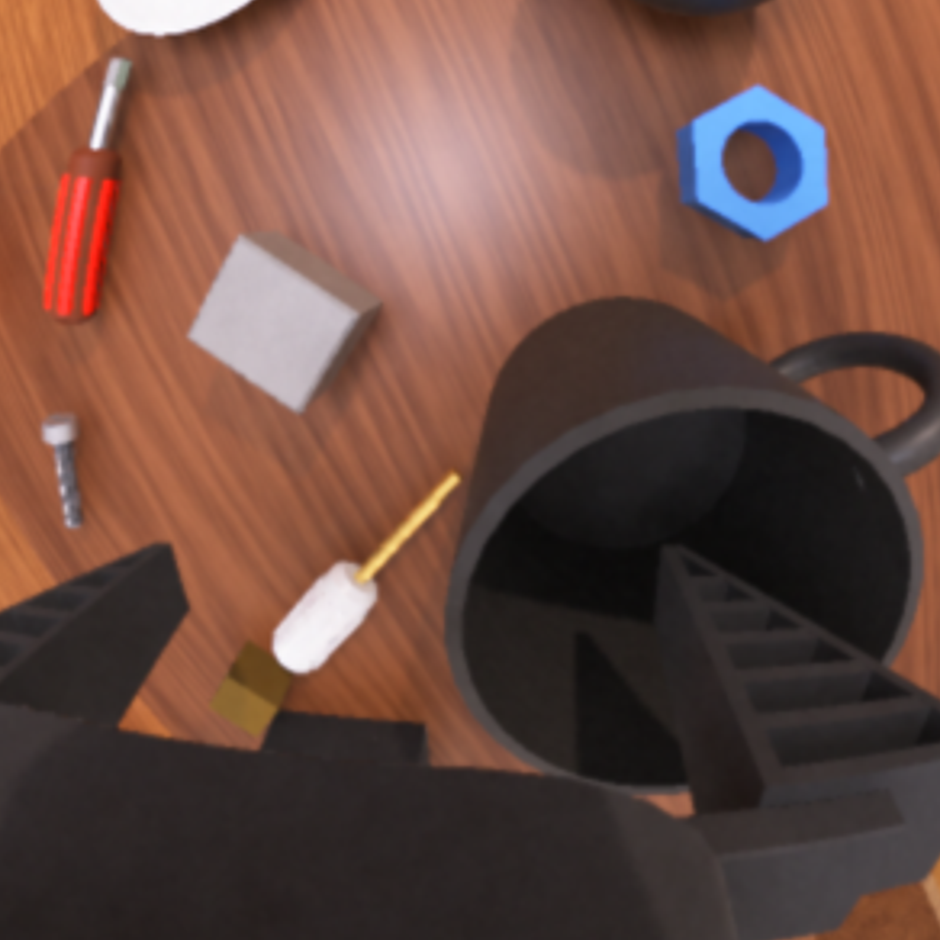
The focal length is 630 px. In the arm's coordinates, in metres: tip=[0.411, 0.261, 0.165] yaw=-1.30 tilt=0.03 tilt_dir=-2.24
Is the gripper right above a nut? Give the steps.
Nut: at (787, 152)
Spot straight below the gripper: (452, 429)
Error right in the image ≈ 0.100 m
Error up in the image ≈ 0.091 m
Image right, in the arm's axes = (cos(yaw), sin(yaw)) = (cos(-1.30), sin(-1.30)) = (0.267, -0.964)
Image up, in the arm's axes = (-sin(yaw), cos(yaw)) = (0.964, 0.267)
Move = error right × image right + error up × image up = 0.100 × (0.267, -0.964) + 0.091 × (0.964, 0.267) = (0.114, -0.072) m
New position = tip + move = (0.411, 0.261) + (0.114, -0.072) = (0.525, 0.189) m
Distance to move = √(0.114² + (-0.072)²) = 0.135 m
Lined up (within 0.02 m)? 0.135 ≥ 0.02, so no
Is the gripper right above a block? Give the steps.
Block: at (281, 317)
Spot straight below the gripper: (452, 429)
Error right in the image ≈ -0.041 m
Error up in the image ≈ 0.044 m
Image right, in the arm's axes = (cos(yaw), sin(yaw)) = (cos(-1.30), sin(-1.30)) = (0.267, -0.964)
Image up, in the arm's axes = (-sin(yaw), cos(yaw)) = (0.964, 0.267)
Move = error right × image right + error up × image up = -0.041 × (0.267, -0.964) + 0.044 × (0.964, 0.267) = (0.031, 0.051) m
New position = tip + move = (0.411, 0.261) + (0.031, 0.051) = (0.442, 0.312) m
Distance to move = √(0.031² + 0.051²) = 0.060 m
Lined up (within 0.02 m)? 0.060 ≥ 0.02, so no
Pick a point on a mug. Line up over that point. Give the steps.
Mug: at (671, 487)
Spot straight below the gripper: (452, 429)
Error right in the image ≈ 0.072 m
Error up in the image ≈ -0.019 m
Image right, in the arm's axes = (cos(yaw), sin(yaw)) = (cos(-1.30), sin(-1.30)) = (0.267, -0.964)
Image up, in the arm's axes = (-sin(yaw), cos(yaw)) = (0.964, 0.267)
Move = error right × image right + error up × image up = 0.072 × (0.267, -0.964) + (-0.019) × (0.964, 0.267) = (0.001, -0.074) m
New position = tip + move = (0.411, 0.261) + (0.001, -0.074) = (0.412, 0.187) m
Distance to move = √(0.001² + (-0.074)²) = 0.074 m
Lined up before moving (within 0.02 m)? 0.074 ≥ 0.02, so no
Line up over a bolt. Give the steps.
Bolt: at (65, 452)
Spot straight below the gripper: (452, 429)
Error right in the image ≈ -0.150 m
Error up in the image ≈ 0.000 m
Image right, in the arm's axes = (cos(yaw), sin(yaw)) = (cos(-1.30), sin(-1.30)) = (0.267, -0.964)
Image up, in the arm's axes = (-sin(yaw), cos(yaw)) = (0.964, 0.267)
Move = error right × image right + error up × image up = -0.150 × (0.267, -0.964) + 0.000 × (0.964, 0.267) = (-0.040, 0.145) m
New position = tip + move = (0.411, 0.261) + (-0.040, 0.145) = (0.371, 0.406) m
Distance to move = √((-0.040)² + 0.145²) = 0.150 m
Lined up before moving (within 0.02 m)? 0.150 ≥ 0.02, so no
